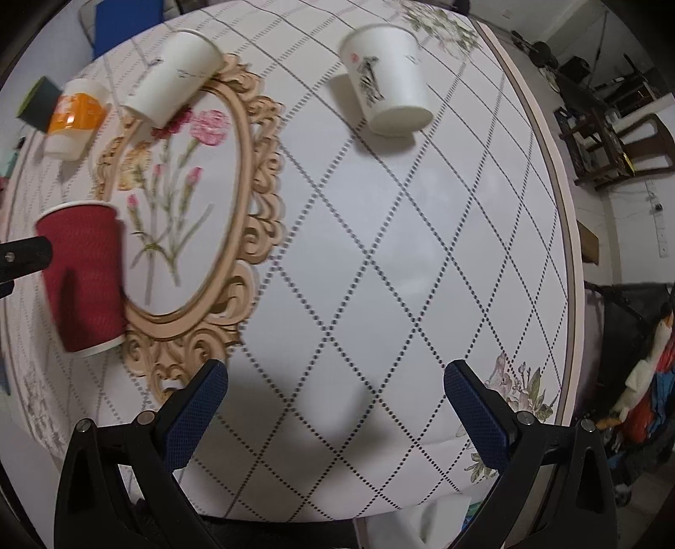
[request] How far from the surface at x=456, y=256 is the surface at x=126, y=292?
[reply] 29.1 centimeters
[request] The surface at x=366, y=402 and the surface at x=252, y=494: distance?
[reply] 14.8 centimeters
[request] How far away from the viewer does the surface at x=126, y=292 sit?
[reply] 17.7 centimeters
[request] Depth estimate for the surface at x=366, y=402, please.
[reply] 19.1 centimeters
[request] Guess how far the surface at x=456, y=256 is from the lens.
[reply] 20.0 centimeters
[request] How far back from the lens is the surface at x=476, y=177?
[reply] 20.4 centimeters
